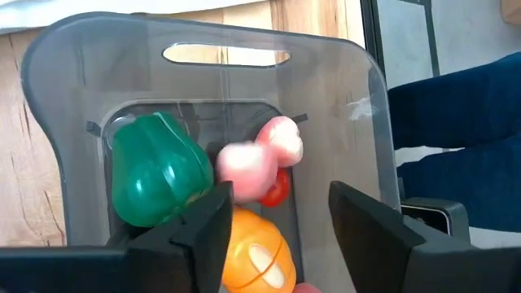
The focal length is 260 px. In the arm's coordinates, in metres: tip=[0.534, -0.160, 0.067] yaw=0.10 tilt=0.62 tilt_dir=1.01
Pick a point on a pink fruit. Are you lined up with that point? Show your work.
Pink fruit: pixel (247, 159)
Spot straight below the gripper: (250, 192)
Gap right in the image ≈ -0.003 m
Gap up in the image ≈ 0.018 m
Image right, in the arm's axes = (cos(yaw), sin(yaw)) = (cos(0.10), sin(0.10)) = (0.995, 0.100)
Image up, in the arm's axes = (-sin(yaw), cos(yaw)) = (-0.100, 0.995)
Move = gap right × image right + gap up × image up = -0.003 × (0.995, 0.100) + 0.018 × (-0.100, 0.995) = (-0.005, 0.018) m
New position = tip + move = (0.534, -0.160) + (-0.005, 0.018) = (0.529, -0.142) m
Distance to move = √((-0.005)² + 0.018²) = 0.019 m
Lined up (within 0.02 m)? 0.019 < 0.02, so yes
